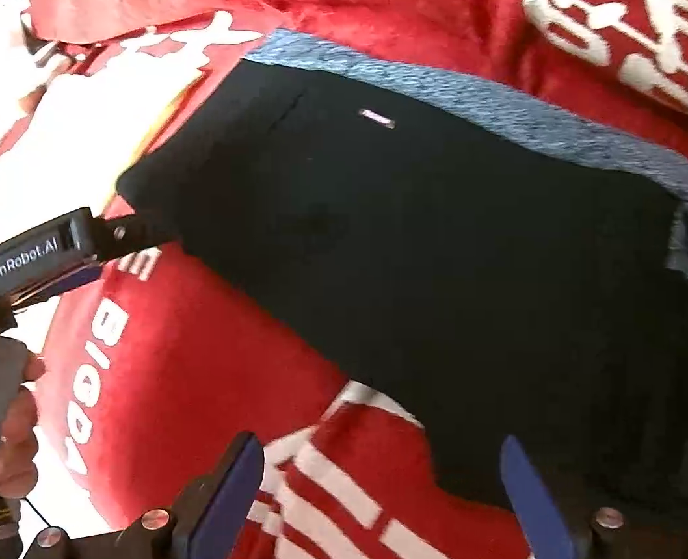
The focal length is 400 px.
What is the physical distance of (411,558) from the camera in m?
0.17

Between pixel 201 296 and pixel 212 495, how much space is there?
18.7 centimetres

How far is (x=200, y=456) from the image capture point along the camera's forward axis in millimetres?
224

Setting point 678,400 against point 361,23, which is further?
point 361,23

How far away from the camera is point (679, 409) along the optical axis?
0.451 feet

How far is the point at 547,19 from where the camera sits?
0.19 metres

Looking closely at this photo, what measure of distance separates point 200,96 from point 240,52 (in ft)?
0.20

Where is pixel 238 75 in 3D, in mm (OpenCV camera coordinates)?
(-88, -168, 290)

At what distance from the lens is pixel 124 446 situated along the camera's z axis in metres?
0.24

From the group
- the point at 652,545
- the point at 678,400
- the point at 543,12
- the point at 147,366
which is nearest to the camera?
the point at 652,545

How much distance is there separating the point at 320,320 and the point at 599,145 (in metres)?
0.19

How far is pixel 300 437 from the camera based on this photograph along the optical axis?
0.22 m

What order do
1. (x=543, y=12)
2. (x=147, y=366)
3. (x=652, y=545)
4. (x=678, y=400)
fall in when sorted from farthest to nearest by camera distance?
(x=147, y=366) > (x=543, y=12) > (x=678, y=400) > (x=652, y=545)

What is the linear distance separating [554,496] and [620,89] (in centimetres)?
26.0

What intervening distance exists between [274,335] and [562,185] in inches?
7.35

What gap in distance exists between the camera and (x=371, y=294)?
22.3 centimetres

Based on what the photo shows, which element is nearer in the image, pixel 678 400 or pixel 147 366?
pixel 678 400

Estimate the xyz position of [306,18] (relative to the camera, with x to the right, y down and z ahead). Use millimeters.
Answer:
(-41, -247, 319)

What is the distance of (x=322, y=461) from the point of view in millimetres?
209

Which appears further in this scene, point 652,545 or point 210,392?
point 210,392

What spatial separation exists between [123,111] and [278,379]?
360mm

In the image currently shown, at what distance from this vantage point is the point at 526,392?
180 millimetres

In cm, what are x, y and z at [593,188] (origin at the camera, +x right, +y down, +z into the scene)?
(13.2, -5.4, 18.3)
